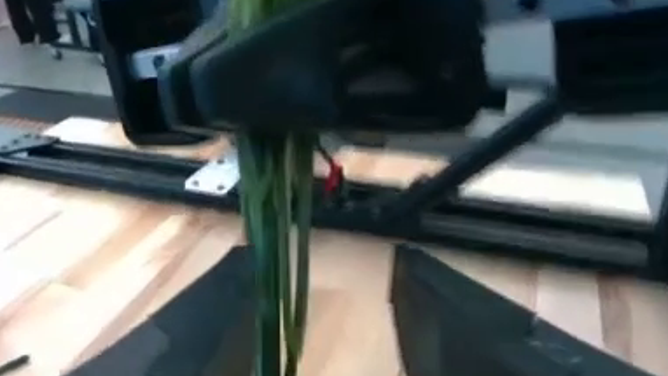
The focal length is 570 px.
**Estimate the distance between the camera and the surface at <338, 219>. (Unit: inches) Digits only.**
21.3

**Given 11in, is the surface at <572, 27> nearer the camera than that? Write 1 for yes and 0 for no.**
1

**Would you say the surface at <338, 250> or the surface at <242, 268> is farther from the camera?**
surface at <338, 250>

